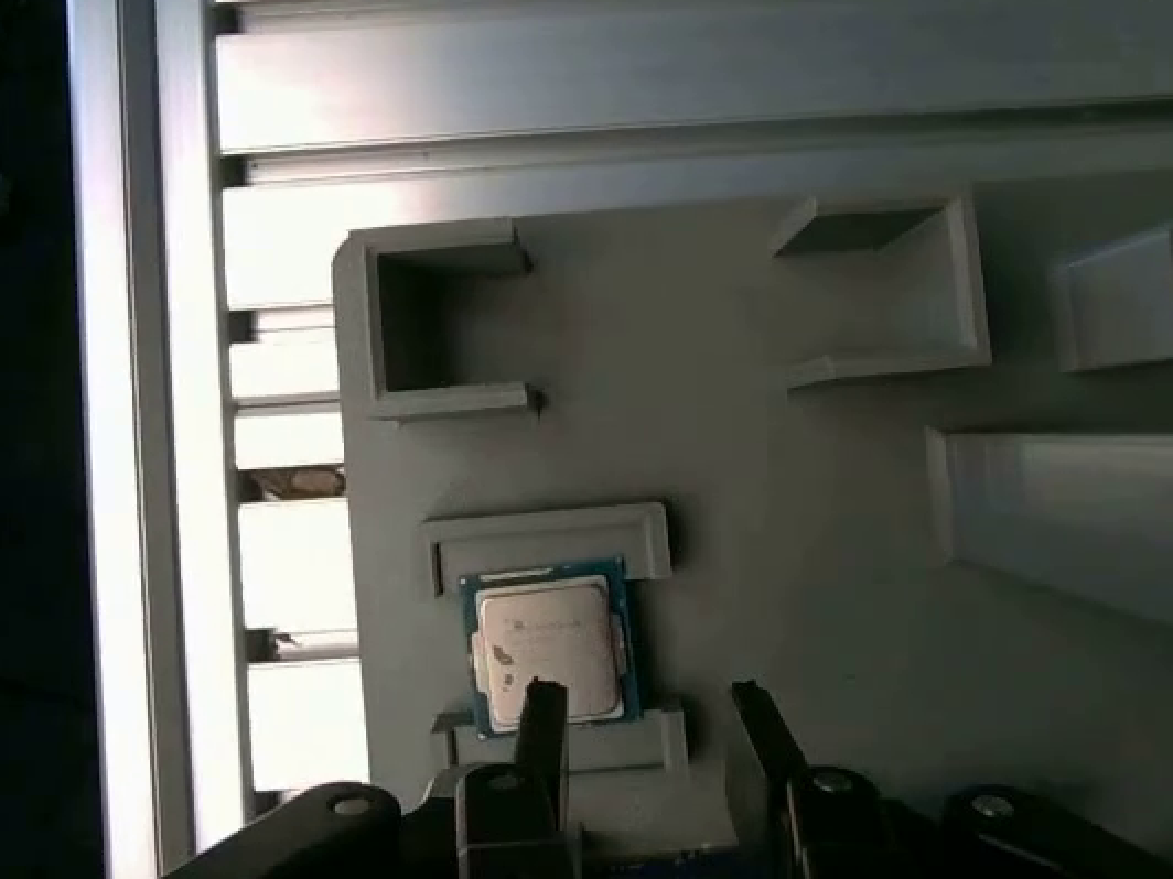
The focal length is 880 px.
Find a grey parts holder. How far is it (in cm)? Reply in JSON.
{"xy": [907, 252], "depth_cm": 19.7}
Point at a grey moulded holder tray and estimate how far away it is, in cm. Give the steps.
Position in the image: (422, 274)
Endpoints: (429, 226), (446, 417)
Span in the image = √((446 − 429)² + (417 − 226)²) = 192 px
Actual span ≈ 3.9 cm
Distance from the camera = focal length × actual span / span in the image = 880 × 3.9 / 192 = 17.9 cm
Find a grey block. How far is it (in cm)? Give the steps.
Position in the image: (631, 532)
Endpoints: (430, 558), (668, 539)
Span in the image = √((668 − 430)² + (558 − 539)²) = 239 px
Actual span ≈ 5.4 cm
Distance from the camera = focal length × actual span / span in the image = 880 × 5.4 / 239 = 19.9 cm
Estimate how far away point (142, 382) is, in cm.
21.7
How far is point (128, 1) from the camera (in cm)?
22.2
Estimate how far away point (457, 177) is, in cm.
22.1
